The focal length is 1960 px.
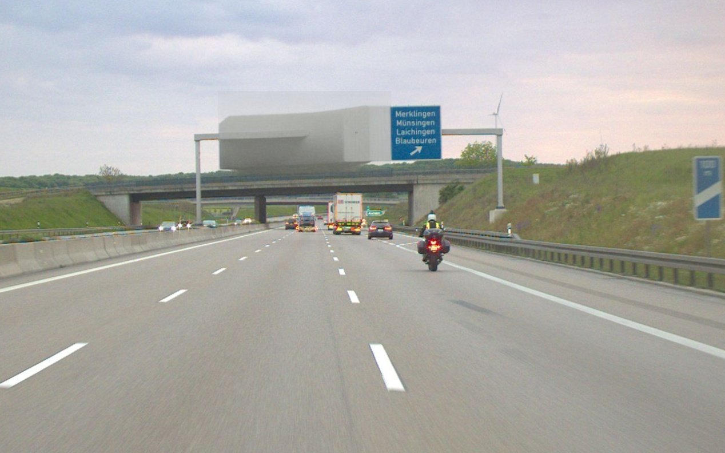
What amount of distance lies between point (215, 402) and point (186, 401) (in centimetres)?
26

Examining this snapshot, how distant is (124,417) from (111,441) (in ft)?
5.14

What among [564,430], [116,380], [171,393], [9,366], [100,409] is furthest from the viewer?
[9,366]

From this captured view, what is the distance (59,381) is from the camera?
17831 millimetres

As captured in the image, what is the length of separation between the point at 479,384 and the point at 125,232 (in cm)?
5634

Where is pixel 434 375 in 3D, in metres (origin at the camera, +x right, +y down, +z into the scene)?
(0.69, 1.42, 18.74)

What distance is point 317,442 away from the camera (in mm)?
13143

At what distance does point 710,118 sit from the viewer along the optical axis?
46.3 meters

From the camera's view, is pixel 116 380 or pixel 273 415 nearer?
pixel 273 415

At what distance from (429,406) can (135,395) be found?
2.58 metres

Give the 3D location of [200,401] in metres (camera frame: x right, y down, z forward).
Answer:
(-1.32, 1.42, 16.01)

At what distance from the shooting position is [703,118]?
4655 cm

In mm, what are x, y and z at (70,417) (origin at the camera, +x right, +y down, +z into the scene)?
(-2182, 1424, 14608)

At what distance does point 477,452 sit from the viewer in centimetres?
1267

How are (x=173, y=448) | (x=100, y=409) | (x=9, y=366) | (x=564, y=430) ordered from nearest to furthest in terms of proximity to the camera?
(x=173, y=448)
(x=564, y=430)
(x=100, y=409)
(x=9, y=366)

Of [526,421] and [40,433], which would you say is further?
[526,421]

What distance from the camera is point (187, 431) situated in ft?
45.2

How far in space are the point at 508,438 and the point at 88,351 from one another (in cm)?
897

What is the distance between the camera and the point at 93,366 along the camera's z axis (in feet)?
64.0

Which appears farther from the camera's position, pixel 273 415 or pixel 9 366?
pixel 9 366

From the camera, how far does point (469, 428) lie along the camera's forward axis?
46.5 feet

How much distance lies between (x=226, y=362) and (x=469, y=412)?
5.23 m

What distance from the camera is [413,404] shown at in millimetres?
15844
